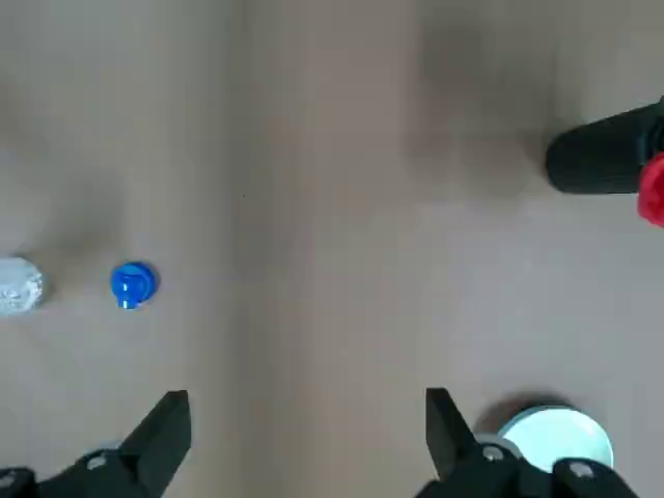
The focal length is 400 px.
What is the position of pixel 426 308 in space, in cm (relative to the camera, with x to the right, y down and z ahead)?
(14.5, 9.0, 62.4)

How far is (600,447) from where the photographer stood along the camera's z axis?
0.639 meters

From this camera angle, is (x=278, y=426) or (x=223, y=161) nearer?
(x=223, y=161)

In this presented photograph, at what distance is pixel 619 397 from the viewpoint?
2.100 feet

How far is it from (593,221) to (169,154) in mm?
651

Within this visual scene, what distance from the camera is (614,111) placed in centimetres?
59.0

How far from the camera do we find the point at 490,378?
0.637 meters

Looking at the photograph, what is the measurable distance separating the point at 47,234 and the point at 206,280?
0.838 ft

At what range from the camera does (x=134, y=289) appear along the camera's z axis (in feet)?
1.920

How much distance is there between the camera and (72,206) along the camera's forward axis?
1.996 ft

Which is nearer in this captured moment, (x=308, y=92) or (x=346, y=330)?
(x=308, y=92)

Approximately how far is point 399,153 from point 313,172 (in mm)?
131

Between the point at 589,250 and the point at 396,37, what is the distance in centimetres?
43.4

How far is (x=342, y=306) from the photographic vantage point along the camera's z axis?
2.047 feet

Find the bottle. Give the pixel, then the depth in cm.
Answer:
[18, 285], 58.1 cm

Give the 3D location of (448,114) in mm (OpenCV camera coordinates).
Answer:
(170, -201, 591)

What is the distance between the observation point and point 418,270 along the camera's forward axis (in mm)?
618
